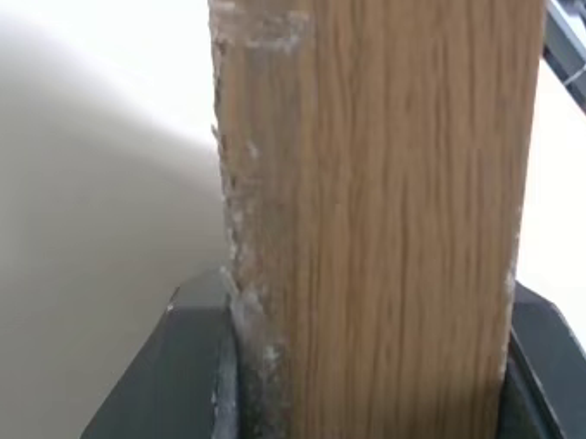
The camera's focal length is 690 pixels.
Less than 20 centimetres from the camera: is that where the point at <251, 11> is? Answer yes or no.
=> yes
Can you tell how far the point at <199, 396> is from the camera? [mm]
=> about 63 millimetres
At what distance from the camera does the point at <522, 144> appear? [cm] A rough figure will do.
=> about 6 centimetres
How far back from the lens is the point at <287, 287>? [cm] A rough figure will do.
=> about 6 centimetres
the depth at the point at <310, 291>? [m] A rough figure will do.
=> about 0.06 metres
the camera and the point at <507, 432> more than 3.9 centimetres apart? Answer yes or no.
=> yes
